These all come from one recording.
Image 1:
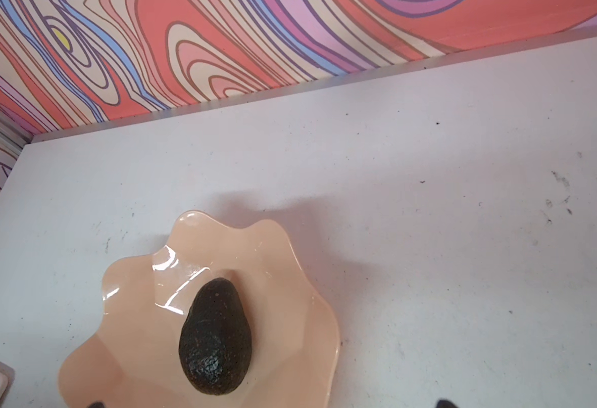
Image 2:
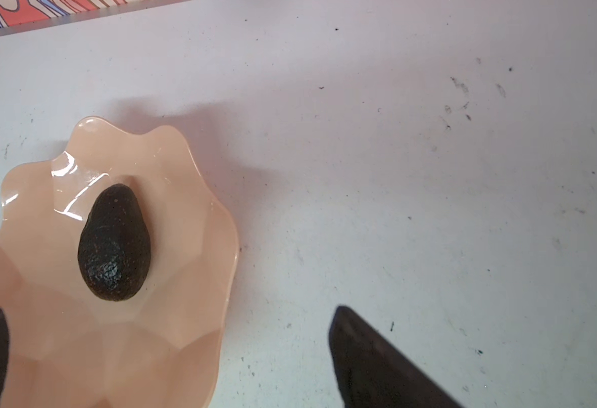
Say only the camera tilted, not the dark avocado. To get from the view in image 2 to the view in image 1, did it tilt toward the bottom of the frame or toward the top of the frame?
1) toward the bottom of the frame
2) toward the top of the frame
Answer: 2
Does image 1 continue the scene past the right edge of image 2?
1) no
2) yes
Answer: 1
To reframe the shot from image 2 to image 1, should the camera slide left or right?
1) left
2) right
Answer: 1
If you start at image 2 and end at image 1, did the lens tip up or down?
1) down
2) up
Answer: 2
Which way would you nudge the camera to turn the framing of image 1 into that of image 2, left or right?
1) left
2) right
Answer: 2
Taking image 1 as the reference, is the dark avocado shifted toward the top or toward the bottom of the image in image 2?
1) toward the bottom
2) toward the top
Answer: 2
